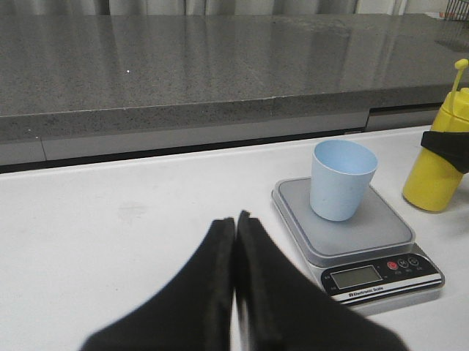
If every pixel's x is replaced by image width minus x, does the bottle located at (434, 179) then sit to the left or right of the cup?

Left

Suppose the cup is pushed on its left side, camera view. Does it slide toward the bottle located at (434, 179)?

Yes

